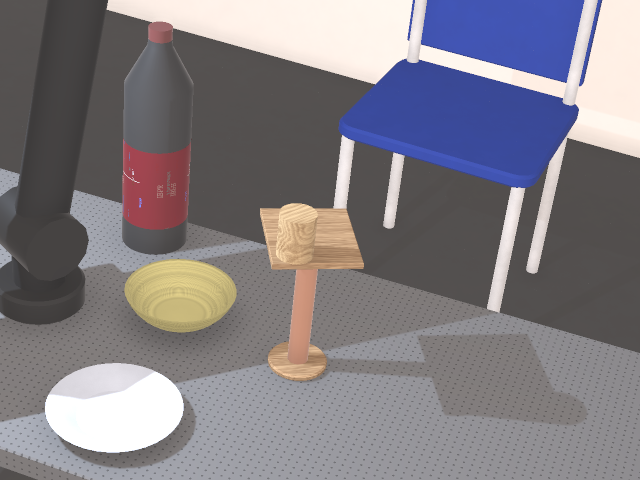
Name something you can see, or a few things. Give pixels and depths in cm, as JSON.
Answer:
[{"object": "plate", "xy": [114, 407], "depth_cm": 146.0}, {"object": "cylinder", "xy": [296, 233], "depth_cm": 139.1}]

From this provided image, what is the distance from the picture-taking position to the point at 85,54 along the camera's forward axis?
144.9 centimetres

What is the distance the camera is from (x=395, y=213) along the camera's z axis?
10.697ft

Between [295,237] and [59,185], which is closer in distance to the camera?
[295,237]

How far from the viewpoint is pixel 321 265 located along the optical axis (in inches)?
55.92

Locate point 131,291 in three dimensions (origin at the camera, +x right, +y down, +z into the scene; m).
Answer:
(-0.235, 0.064, 1.609)

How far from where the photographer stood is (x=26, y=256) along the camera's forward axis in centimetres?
151.5

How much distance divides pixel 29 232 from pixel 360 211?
1.87 metres

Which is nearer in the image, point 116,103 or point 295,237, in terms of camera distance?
point 295,237

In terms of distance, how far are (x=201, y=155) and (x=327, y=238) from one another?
207.6cm

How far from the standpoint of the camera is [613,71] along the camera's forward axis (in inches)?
143.33

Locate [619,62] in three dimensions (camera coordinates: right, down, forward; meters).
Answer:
(0.839, -0.497, 3.621)

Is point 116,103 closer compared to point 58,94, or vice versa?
point 58,94

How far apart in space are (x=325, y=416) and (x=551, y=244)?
74.75 inches

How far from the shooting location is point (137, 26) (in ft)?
13.68

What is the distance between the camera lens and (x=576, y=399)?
5.111 feet

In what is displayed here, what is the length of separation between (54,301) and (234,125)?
213.4 centimetres

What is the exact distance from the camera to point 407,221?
3.31m
